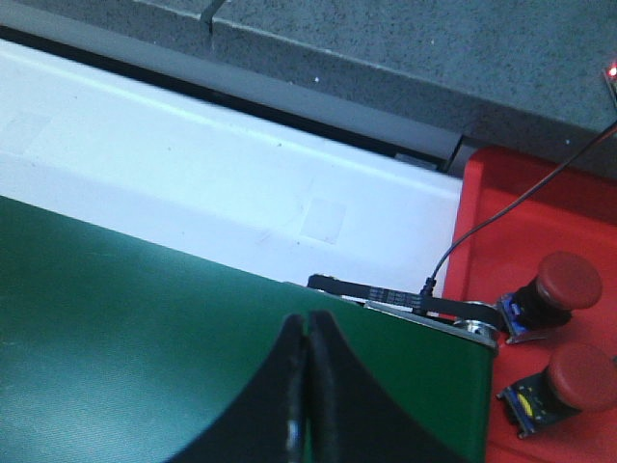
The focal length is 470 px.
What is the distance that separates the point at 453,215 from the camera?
403 mm

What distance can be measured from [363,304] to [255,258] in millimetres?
115

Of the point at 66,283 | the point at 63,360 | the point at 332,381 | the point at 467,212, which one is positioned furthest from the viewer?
the point at 467,212

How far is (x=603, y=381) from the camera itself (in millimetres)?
253

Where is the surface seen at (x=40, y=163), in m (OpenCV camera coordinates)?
(-0.223, -0.048, 0.402)

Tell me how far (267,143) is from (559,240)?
0.859 feet

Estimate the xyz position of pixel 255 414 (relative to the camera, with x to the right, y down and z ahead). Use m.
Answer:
(-0.007, 0.029, 0.072)

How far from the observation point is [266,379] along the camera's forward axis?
8.2 centimetres

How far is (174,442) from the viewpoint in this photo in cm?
23.0

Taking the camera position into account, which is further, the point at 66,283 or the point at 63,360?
the point at 66,283

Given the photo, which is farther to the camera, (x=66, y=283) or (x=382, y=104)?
(x=382, y=104)

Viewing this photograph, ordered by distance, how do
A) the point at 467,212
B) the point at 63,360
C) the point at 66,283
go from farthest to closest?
1. the point at 467,212
2. the point at 66,283
3. the point at 63,360

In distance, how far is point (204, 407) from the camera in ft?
0.787

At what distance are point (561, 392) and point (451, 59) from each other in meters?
0.246

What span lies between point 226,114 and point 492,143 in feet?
0.780

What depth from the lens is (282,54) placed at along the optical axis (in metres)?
0.375

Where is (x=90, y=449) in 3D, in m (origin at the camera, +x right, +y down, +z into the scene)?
(-0.101, 0.108, 0.226)

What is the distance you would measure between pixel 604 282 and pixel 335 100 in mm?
260

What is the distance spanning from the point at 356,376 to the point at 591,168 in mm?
353

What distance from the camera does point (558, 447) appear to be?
11.88 inches

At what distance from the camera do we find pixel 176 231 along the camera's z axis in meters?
0.374

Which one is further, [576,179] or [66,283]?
[576,179]

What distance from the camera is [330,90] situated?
386 millimetres
